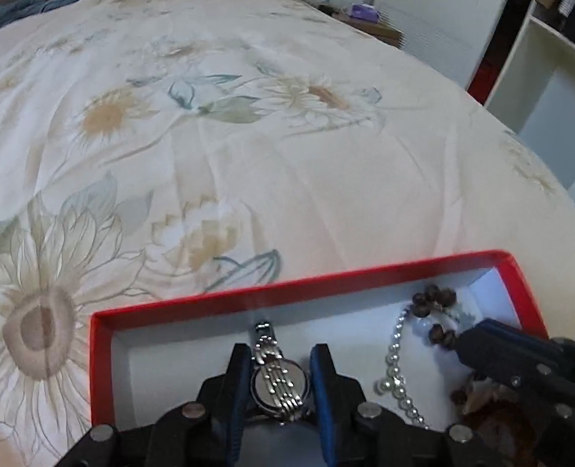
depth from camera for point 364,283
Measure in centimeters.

About 12cm.

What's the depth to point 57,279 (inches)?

I'd estimate 5in.

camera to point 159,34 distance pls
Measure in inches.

The depth is 16in.

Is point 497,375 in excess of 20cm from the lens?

no

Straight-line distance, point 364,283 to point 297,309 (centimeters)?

Around 3cm.

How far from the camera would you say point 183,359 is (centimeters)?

It's 11cm away.

